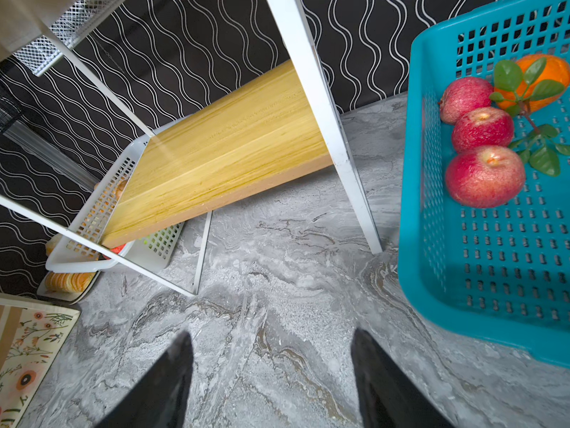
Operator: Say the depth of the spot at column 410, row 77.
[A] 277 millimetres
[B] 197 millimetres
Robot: [A] 277 millimetres
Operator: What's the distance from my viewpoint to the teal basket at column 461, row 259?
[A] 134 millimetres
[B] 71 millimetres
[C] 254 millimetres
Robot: [C] 254 millimetres
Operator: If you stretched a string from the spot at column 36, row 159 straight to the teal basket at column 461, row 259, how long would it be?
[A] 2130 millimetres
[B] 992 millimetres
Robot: [B] 992 millimetres
